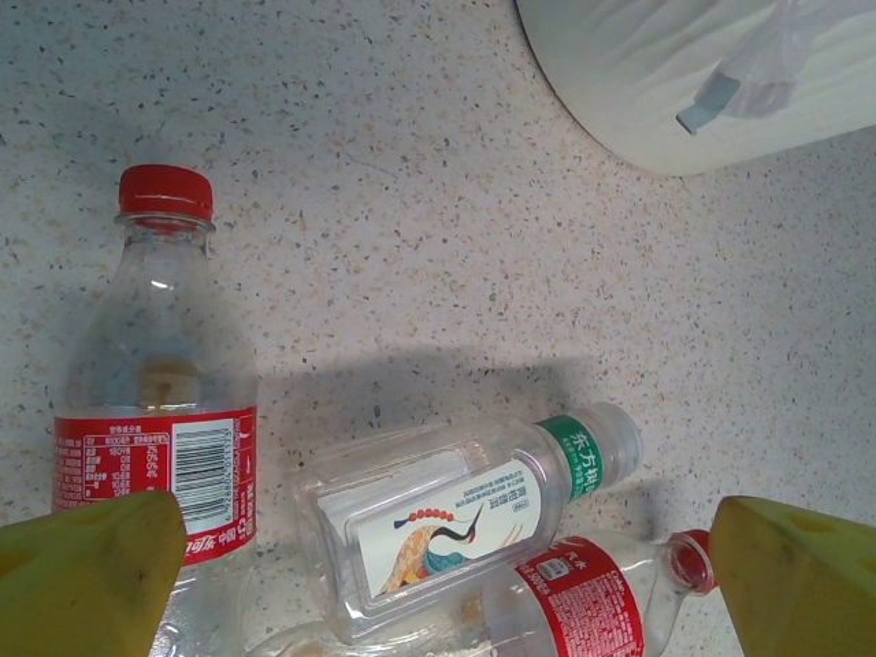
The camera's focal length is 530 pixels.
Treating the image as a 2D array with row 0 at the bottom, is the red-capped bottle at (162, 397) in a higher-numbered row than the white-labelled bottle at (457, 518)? Yes
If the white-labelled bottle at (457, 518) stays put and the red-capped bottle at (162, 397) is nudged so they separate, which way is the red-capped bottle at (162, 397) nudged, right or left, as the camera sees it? Left
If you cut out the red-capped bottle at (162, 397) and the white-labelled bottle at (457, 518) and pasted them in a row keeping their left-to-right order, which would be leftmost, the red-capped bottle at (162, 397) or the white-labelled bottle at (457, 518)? The red-capped bottle
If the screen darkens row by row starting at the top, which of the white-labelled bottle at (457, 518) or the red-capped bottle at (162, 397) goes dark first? The red-capped bottle
